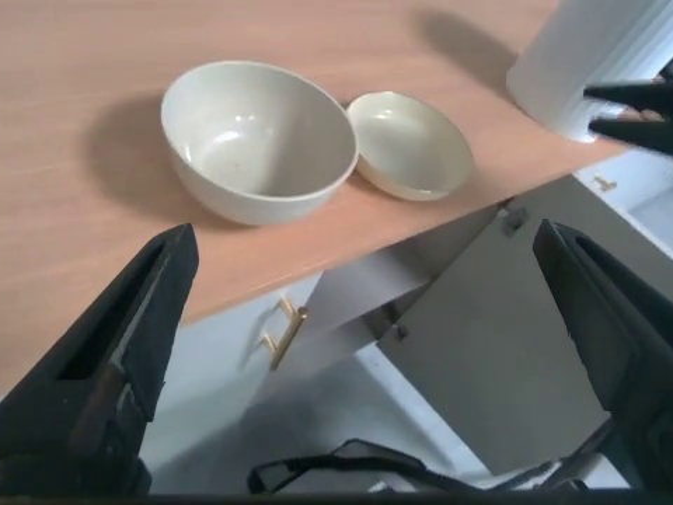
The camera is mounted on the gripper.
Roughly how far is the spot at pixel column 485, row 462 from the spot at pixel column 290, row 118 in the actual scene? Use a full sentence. The segment joining the spot at pixel column 485, row 462 and the spot at pixel column 290, row 118 has a length of 88.4 centimetres.
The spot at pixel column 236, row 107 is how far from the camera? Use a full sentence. From the viewpoint of this photo, the spot at pixel column 236, row 107 is 37.4 centimetres away.
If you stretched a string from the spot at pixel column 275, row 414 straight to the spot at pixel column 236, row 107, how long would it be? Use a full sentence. The vector from the spot at pixel column 275, row 414 to the spot at pixel column 236, row 107 has a length of 80.7 centimetres.
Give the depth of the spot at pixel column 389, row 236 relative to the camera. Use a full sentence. The image puts the spot at pixel column 389, row 236 at a depth of 38.9 centimetres.
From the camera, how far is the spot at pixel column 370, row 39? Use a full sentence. The z-distance from the camera to the spot at pixel column 370, row 39 is 60.0 centimetres.
